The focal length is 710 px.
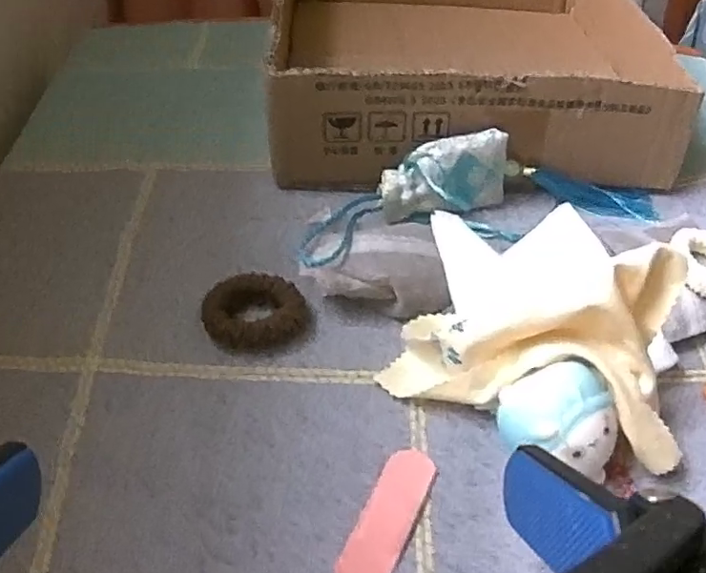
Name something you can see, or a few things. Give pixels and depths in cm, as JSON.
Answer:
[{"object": "blue-capped plush", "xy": [564, 429], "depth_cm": 25.2}, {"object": "open cardboard box", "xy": [473, 91], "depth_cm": 36.3}, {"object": "brown scrunchie", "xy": [254, 312], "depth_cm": 33.8}, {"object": "yellow cloth", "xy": [550, 329], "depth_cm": 27.1}, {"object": "pink strip", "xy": [387, 534], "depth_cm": 26.1}]

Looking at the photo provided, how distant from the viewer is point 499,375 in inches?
11.22

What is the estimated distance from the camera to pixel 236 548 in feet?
0.834

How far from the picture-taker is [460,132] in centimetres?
38.1

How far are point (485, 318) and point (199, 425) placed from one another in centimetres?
12.7

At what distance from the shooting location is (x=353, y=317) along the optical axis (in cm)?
34.0

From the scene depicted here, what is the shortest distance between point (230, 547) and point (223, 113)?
0.302 metres

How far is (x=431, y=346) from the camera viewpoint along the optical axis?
1.004 feet

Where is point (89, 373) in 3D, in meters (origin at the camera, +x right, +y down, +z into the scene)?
(-0.120, 0.040, 0.309)

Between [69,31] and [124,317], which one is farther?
[69,31]

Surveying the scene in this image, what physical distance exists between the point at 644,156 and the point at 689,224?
0.048m

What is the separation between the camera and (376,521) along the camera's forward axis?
265 mm

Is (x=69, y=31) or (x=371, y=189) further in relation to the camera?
(x=69, y=31)

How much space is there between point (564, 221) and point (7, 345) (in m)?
0.280

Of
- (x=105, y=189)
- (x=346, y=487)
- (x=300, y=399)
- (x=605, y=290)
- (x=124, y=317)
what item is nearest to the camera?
(x=605, y=290)

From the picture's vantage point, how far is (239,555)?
0.252 metres

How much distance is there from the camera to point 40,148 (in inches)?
17.10

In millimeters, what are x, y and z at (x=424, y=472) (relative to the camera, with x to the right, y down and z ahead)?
(30, 75, 282)
